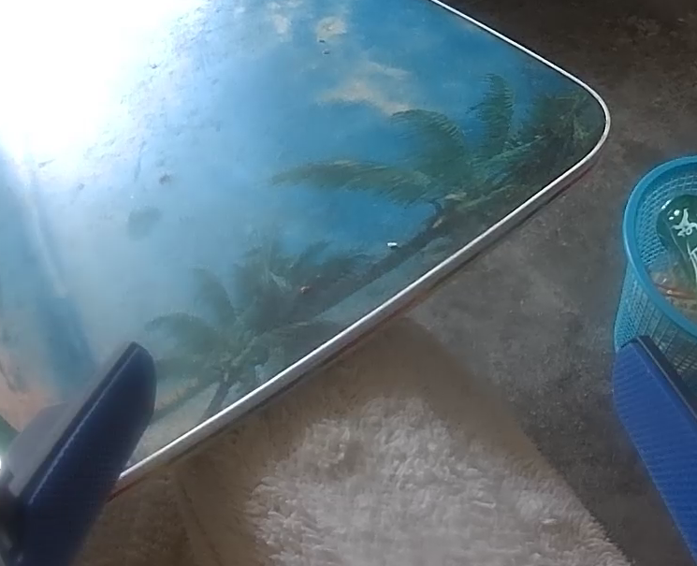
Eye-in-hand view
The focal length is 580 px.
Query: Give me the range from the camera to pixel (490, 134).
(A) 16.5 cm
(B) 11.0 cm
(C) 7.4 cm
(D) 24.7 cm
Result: D
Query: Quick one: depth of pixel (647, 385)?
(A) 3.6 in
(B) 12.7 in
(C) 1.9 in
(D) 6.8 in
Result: A
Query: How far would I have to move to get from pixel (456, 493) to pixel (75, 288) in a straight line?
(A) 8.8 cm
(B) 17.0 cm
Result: B
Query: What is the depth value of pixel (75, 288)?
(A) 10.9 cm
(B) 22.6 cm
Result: B
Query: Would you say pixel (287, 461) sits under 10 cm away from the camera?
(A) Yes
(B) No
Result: B
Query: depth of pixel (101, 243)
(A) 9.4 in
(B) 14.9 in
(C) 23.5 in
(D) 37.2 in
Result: A
